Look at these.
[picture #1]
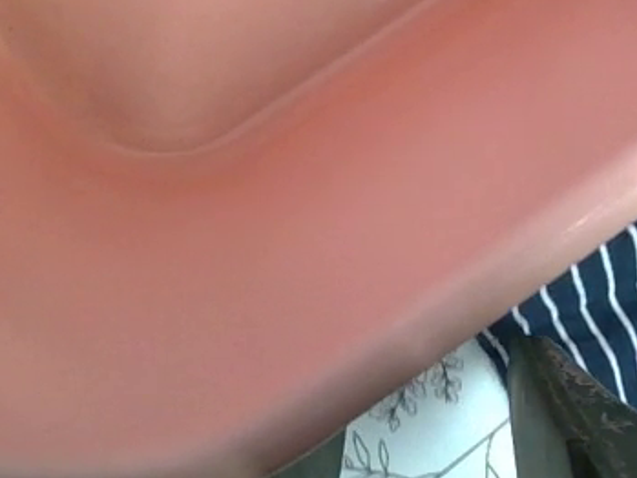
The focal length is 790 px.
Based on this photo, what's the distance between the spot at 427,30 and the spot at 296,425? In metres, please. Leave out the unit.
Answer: 0.08
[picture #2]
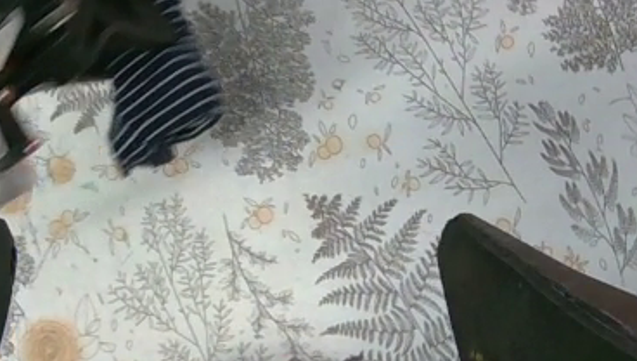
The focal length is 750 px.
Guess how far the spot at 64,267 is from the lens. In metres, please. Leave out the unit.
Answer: 0.47
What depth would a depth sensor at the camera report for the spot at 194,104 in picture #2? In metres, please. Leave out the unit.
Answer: 0.37
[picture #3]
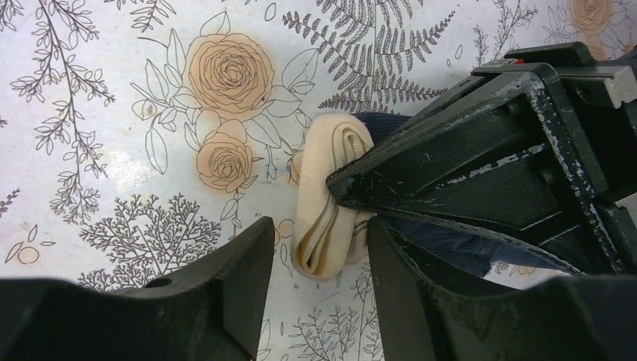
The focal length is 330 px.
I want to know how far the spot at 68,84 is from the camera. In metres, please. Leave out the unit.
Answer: 0.13
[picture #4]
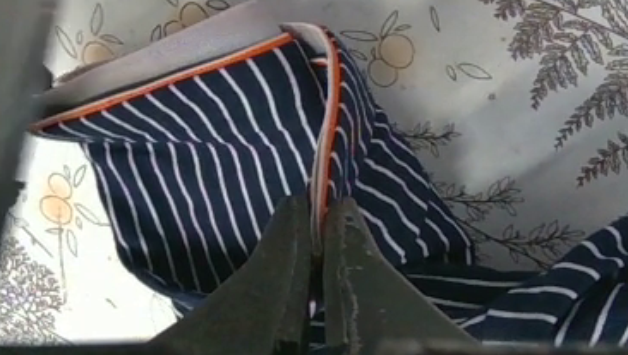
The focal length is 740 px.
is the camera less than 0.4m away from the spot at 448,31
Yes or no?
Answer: yes
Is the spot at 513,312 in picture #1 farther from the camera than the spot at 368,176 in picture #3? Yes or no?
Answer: yes
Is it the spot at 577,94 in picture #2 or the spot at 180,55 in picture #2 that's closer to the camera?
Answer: spot at 180,55 in picture #2
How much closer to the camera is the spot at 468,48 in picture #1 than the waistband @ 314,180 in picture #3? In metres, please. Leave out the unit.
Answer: 0.02
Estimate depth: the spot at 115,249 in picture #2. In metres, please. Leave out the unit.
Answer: 0.47
